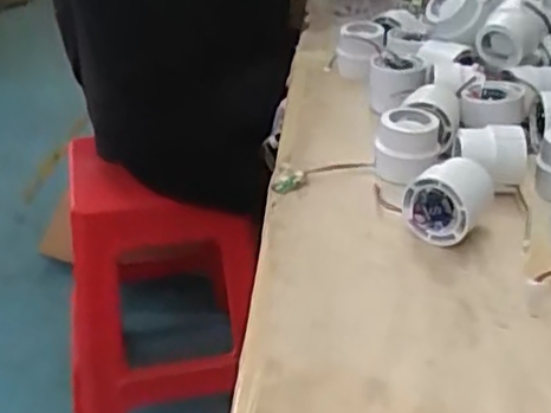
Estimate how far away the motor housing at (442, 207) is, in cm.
58.4
